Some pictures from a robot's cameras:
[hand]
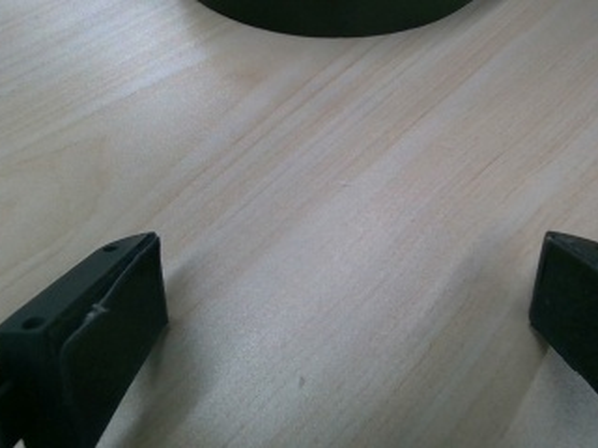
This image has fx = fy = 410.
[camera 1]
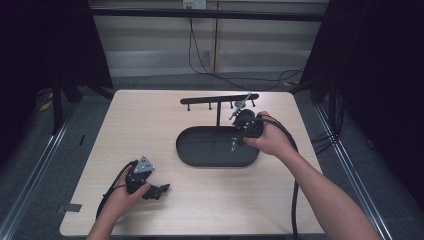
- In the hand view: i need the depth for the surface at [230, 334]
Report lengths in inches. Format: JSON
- {"answer_in": 4.0}
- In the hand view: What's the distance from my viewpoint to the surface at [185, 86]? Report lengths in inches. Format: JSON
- {"answer_in": 5.5}
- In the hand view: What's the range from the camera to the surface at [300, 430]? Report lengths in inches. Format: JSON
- {"answer_in": 3.6}
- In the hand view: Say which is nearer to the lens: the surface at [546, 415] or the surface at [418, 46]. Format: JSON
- {"answer": "surface at [546, 415]"}
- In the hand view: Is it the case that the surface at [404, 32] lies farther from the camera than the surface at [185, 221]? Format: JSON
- {"answer": true}
